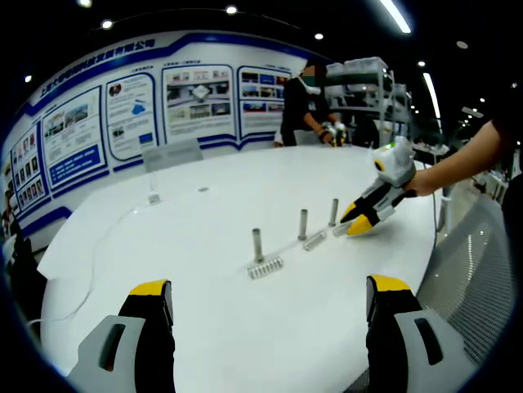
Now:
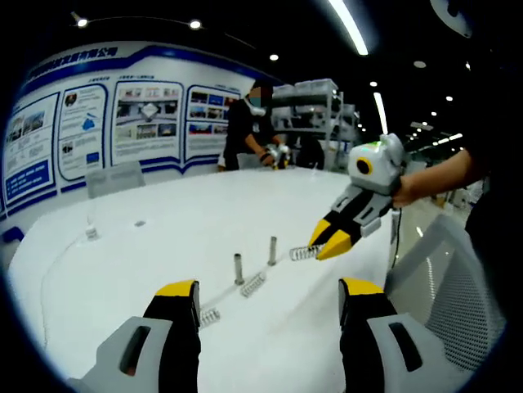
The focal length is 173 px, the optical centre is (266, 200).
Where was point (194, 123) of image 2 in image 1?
[248, 102]
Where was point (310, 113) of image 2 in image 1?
[362, 92]
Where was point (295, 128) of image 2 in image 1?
[349, 106]
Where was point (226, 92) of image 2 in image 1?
[276, 71]
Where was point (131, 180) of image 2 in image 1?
[188, 155]
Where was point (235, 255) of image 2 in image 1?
[298, 212]
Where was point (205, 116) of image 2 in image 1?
[258, 95]
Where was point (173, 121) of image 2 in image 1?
[226, 101]
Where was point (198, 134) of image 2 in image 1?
[252, 112]
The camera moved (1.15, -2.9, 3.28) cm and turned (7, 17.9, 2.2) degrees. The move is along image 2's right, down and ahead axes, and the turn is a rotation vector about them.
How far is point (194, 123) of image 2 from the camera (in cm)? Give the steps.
In image 1: (248, 102)
Lens distortion: too large to triangulate
Depth by eye: about 208.7 cm
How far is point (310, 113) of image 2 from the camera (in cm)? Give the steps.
In image 1: (362, 92)
Lens distortion: too large to triangulate
Depth by eye: about 324.7 cm
